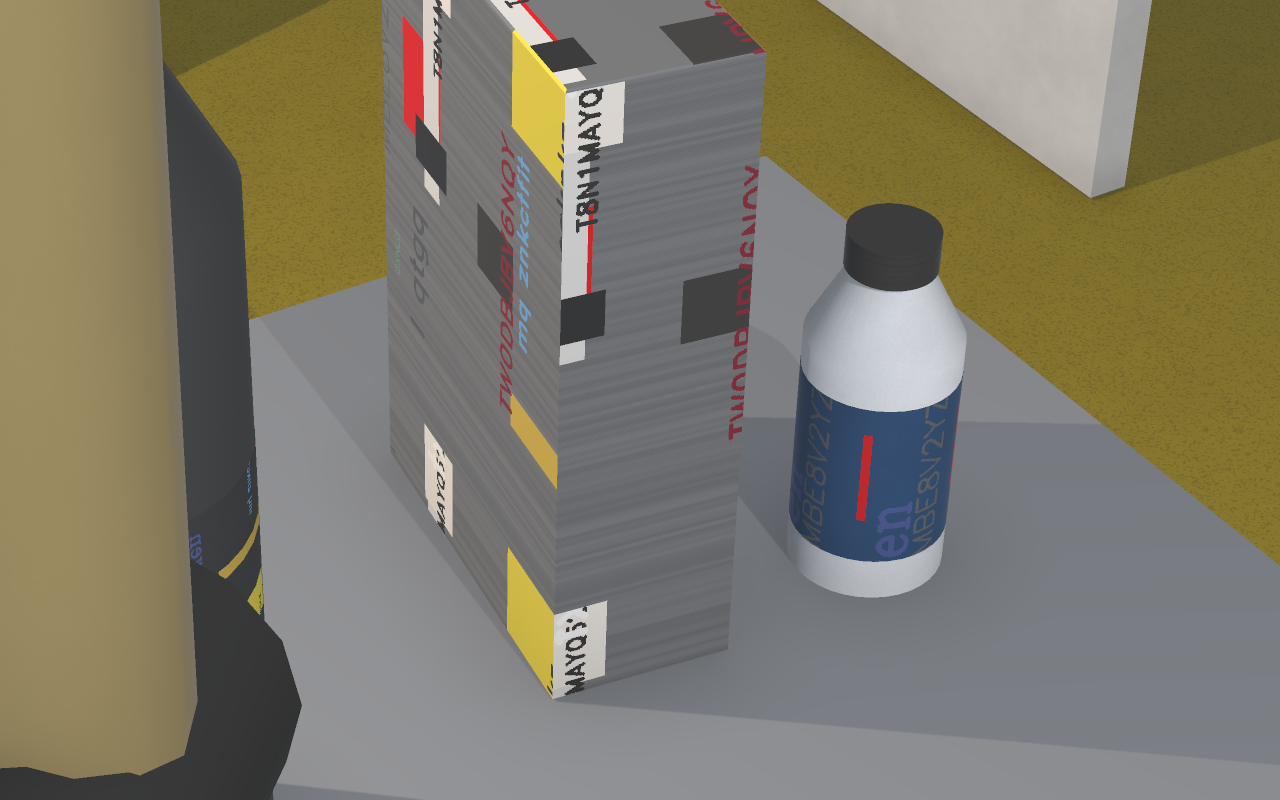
- Is the box seen at x=575, y=311 more distant from the camera than 70 inches?
- no
- Distance between the box seen at x=575, y=311 and the bottle seen at x=877, y=411 please
Tell me briefly.
- approx 5.1 inches
- What is the distance between the camera and the spot at x=1140, y=253? Tell me briefly.
- 90.7 inches or so.
- Pick the farther one: the spot at x=980, y=334 or the bottle seen at x=877, y=411. Tell me briefly.
- The spot at x=980, y=334 lies farther out.
- What's the distance to the spot at x=939, y=448 from the camera position? Tell me briefly.
- Around 38.4 inches.
